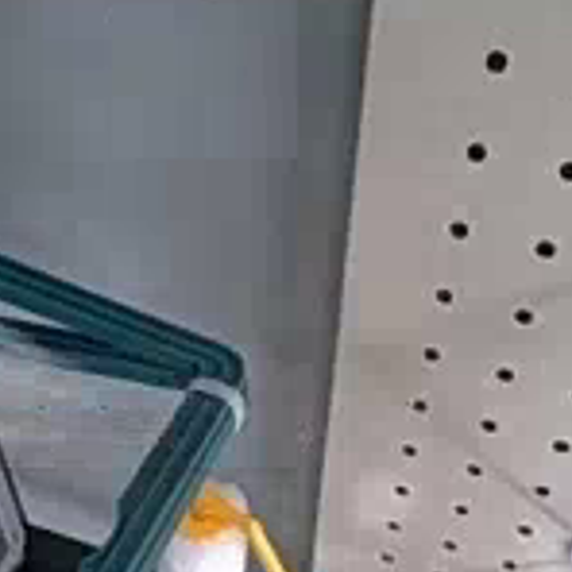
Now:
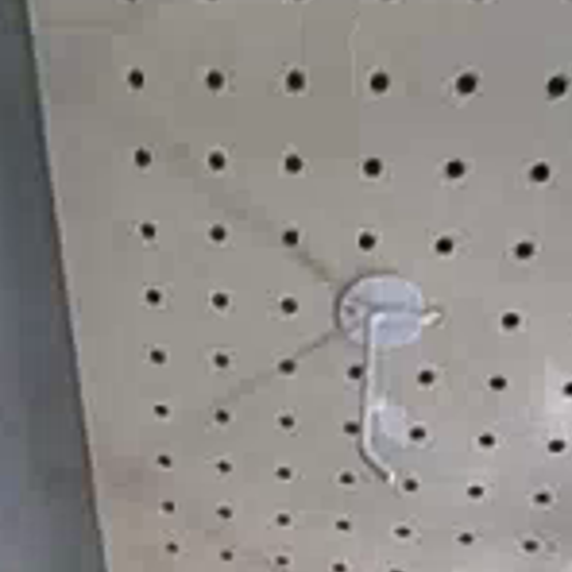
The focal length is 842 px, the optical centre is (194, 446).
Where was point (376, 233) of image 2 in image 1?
out of view
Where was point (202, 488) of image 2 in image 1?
[469, 394]
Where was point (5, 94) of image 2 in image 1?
out of view
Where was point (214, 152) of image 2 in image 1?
out of view
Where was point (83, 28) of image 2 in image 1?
out of view
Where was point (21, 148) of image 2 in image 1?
out of view
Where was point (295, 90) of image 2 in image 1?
out of view
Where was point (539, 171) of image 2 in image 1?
out of view
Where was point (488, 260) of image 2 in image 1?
out of view
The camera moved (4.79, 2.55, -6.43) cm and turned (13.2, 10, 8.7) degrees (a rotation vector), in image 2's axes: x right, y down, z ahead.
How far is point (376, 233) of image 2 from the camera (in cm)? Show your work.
Match in image 1: out of view, so can't triangulate
Estimated depth ≈ 31.8 cm
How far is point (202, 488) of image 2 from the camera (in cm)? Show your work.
Match in image 1: (469, 394)
Lens distortion: small
Without the rotation = (469, 394) rotated by (-13.2, -10, -8.7) degrees = (319, 558)
Parallax in x = 319 - 202 = 117 px
Pixels from centre = 319 - 194 = 125 px
Depth = (focal length * move right - pixels from centre * move ahead) / parallax = (842 * 4.79 - 125 * (-6.43)) / 117 = (4033.18 - (-803.75)) / 117 = 4836.93 / 117 = 41.3 cm
